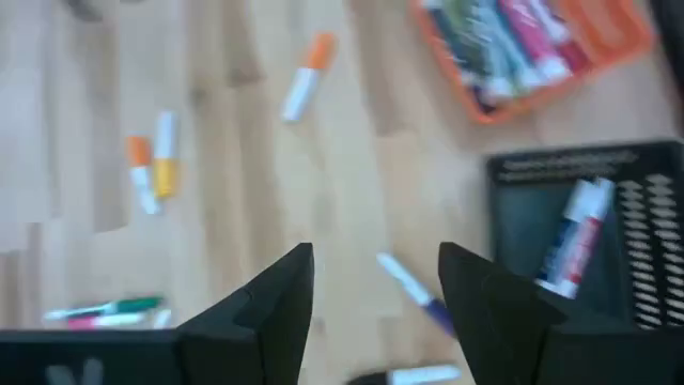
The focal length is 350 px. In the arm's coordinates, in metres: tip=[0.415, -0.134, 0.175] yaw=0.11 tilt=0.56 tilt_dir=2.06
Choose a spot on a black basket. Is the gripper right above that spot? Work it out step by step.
Black basket: pixel (633, 282)
Where the gripper would land: (406, 250)
Offset right in the picture: about 0.156 m
Offset up in the picture: about -0.022 m
Picture right, in the arm's axes = (cos(yaw), sin(yaw)) = (cos(0.11), sin(0.11)) = (0.994, 0.110)
Picture up, in the arm's axes = (-sin(yaw), cos(yaw)) = (-0.110, 0.994)
Move = offset right * picture right + offset up * picture up = 0.156 * (0.994, 0.110) + (-0.022) * (-0.110, 0.994) = (0.157, -0.005) m
Target = tip + move = (0.415, -0.134) + (0.157, -0.005) = (0.572, -0.139) m
Length of the move = sqrt(0.157^2 + (-0.005)^2) = 0.157 m
Lined up (within 0.02 m)? 0.157 >= 0.02, so no
